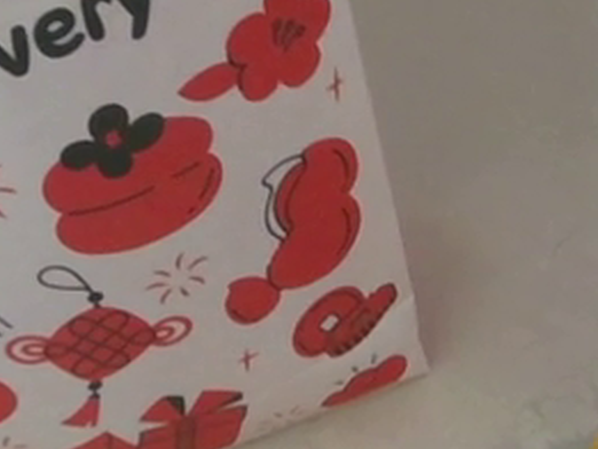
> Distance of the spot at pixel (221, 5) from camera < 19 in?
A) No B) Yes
B) Yes
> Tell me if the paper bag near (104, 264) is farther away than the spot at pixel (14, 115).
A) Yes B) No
A) Yes
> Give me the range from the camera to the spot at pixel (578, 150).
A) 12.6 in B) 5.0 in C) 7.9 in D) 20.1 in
D) 20.1 in
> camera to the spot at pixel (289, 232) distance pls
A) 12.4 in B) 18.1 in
A) 12.4 in
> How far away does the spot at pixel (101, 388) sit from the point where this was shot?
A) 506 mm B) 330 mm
B) 330 mm
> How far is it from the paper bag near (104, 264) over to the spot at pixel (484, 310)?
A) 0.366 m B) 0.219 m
B) 0.219 m
